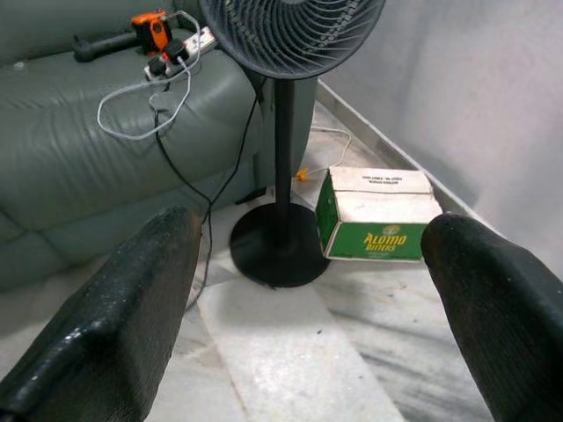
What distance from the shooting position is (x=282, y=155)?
2.565 ft

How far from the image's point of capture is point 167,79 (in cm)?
79.5

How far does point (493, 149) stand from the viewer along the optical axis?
0.899 metres

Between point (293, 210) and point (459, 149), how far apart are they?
1.640ft

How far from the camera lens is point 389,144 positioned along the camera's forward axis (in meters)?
1.214

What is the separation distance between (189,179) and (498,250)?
770 millimetres

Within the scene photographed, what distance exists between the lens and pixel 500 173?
2.965 feet

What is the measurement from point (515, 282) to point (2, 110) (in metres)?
0.960

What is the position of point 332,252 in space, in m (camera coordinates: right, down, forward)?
(0.138, 0.117, 0.959)

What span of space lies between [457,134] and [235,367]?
0.835 meters

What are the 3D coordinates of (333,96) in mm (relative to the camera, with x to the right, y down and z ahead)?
(207, -449, 1411)

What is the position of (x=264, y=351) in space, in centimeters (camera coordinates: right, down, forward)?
(-4.0, 33.3, 83.7)

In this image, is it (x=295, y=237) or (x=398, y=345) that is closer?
(x=398, y=345)

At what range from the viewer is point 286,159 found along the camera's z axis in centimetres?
79.1

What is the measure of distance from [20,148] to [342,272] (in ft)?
2.551

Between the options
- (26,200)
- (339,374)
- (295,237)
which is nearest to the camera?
(26,200)

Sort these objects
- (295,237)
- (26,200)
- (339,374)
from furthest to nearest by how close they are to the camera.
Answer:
(295,237) → (339,374) → (26,200)

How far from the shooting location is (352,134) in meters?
1.370

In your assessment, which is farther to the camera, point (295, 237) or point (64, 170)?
point (295, 237)

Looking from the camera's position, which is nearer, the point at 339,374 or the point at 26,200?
the point at 26,200

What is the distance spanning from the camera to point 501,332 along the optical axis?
69 millimetres

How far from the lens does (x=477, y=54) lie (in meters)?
0.855

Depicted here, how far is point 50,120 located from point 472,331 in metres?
0.816
